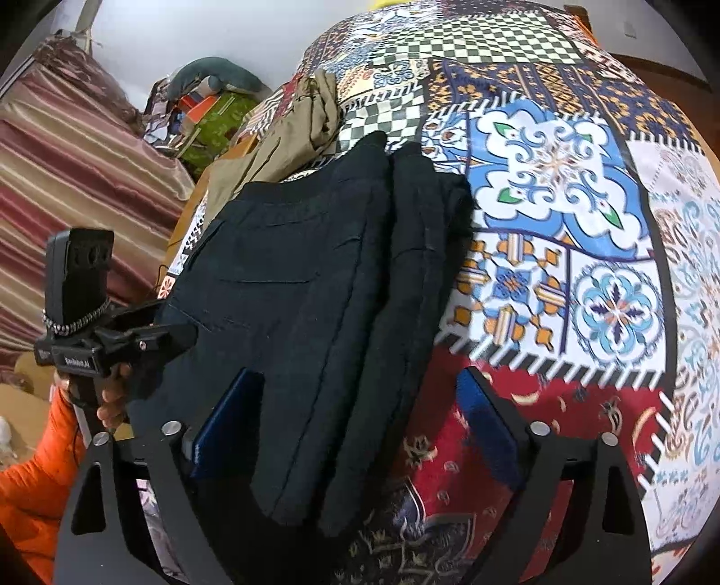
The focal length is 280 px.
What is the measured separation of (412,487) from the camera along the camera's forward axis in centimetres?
9.0

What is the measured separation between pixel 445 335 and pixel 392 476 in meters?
0.066

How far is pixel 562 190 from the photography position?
0.129 meters

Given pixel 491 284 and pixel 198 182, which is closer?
pixel 491 284

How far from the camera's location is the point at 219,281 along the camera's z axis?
171mm

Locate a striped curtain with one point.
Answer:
(66,158)

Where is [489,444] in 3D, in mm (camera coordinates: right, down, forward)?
(44, 47, 72)

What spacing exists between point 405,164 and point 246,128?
1.037 meters

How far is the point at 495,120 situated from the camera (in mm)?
166

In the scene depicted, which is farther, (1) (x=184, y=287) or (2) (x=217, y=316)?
(1) (x=184, y=287)

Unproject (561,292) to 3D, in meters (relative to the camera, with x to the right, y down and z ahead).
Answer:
(0.105, -0.003, 0.111)

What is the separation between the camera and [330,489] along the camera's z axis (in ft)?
0.267

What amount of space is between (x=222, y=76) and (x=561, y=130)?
1725mm

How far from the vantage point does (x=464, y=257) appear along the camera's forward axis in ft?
0.449

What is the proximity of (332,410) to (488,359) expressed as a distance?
70 mm

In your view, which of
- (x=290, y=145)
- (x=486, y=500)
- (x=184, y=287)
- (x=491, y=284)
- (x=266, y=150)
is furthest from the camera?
(x=266, y=150)

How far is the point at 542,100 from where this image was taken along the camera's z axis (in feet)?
0.505

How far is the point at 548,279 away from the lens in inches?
4.56
